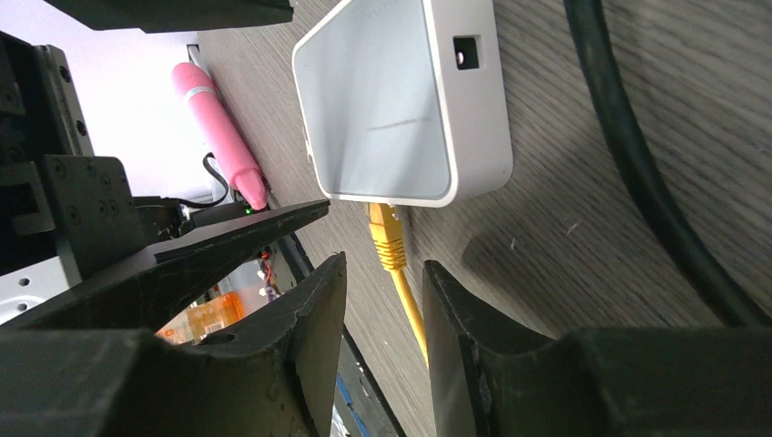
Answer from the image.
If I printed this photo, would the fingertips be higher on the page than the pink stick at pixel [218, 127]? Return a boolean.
False.
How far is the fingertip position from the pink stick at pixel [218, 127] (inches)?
Distance is 13 inches.
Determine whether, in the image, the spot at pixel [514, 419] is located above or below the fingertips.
The spot at pixel [514, 419] appears below the fingertips in the image.
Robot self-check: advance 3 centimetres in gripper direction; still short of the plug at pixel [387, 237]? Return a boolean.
False
